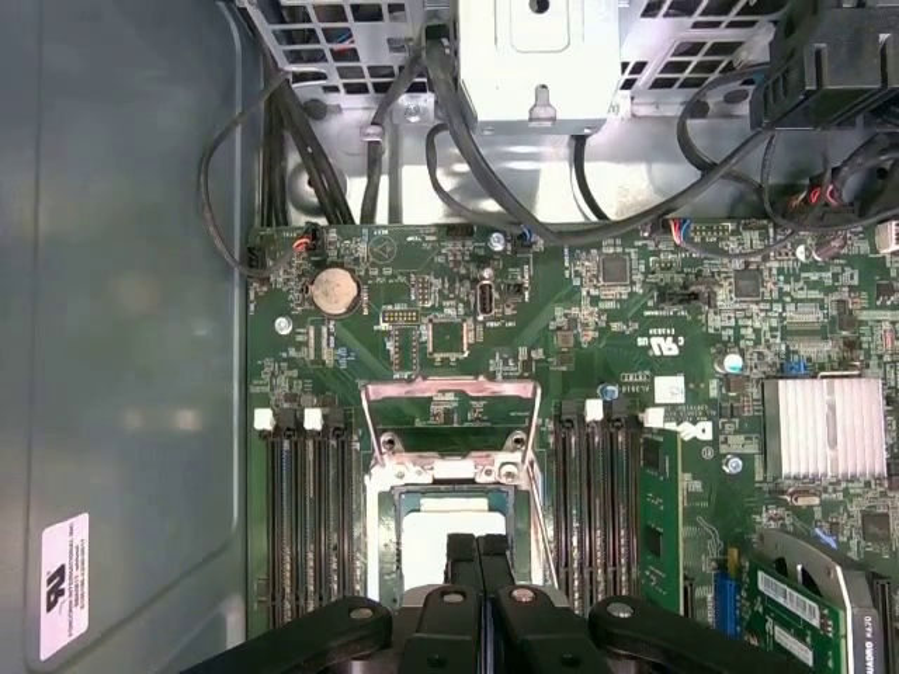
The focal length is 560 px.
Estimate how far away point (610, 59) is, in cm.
16.6
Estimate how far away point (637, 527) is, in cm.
23.3
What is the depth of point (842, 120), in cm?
19.3
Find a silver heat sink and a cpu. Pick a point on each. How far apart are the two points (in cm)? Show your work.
Silver heat sink: at (825, 428), depth ~ 23.1 cm
Cpu: at (437, 524), depth ~ 23.2 cm
Difference in the image plane ~ 16.7 cm
Depth difference = 23.2 - 23.1 = 0.1 cm
Total distance = sqrt(difference in the image plane**2 + depth difference**2) = sqrt(16.7**2 + 0.1**2) = 16.7 cm
